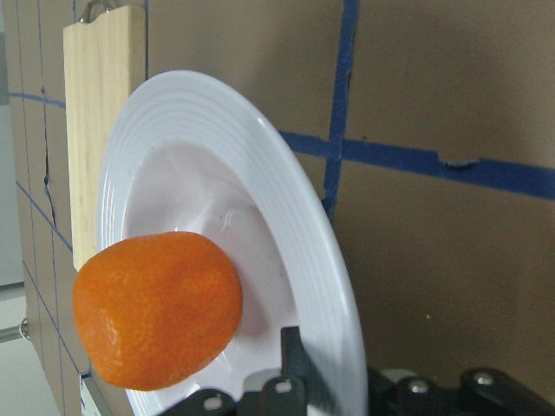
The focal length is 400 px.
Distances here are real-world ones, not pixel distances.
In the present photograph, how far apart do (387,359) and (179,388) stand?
0.123 meters

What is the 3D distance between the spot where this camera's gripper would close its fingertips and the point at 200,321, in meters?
0.051

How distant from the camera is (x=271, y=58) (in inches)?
9.42

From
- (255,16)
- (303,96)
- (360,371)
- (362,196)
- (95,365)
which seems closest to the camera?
(360,371)

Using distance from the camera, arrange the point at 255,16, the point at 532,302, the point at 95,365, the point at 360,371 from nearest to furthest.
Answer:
the point at 360,371 → the point at 532,302 → the point at 95,365 → the point at 255,16

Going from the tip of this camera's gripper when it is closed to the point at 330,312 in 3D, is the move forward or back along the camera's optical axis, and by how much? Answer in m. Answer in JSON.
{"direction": "back", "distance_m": 0.039}

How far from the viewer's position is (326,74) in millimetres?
209

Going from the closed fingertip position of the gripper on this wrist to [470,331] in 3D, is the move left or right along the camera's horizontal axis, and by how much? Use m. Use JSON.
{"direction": "right", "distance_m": 0.068}

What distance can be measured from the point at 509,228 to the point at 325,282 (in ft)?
0.264

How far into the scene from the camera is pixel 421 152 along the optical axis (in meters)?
0.174

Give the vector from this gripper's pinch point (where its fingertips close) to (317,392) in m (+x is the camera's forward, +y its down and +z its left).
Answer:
(-0.031, 0.001, -0.001)

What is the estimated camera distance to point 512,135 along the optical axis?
0.148 metres

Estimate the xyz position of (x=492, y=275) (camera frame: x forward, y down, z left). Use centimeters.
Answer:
(15.8, 2.6, -8.4)

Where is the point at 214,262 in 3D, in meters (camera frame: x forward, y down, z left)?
(0.193, 0.026, 0.031)

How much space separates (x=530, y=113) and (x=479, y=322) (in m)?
0.083

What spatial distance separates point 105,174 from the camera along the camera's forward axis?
0.242 meters

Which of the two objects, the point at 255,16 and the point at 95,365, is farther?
the point at 255,16

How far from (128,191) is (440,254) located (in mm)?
167

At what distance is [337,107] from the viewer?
0.675 ft

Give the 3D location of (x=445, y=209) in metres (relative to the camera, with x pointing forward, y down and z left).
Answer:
(0.169, 0.001, -0.070)

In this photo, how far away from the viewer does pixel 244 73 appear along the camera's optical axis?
259mm

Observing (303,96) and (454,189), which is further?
(303,96)

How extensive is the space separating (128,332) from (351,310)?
0.094 metres

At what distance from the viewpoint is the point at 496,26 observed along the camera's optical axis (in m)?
0.147

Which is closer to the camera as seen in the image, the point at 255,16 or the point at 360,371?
the point at 360,371

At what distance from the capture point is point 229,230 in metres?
0.202

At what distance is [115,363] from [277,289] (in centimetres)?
7.3
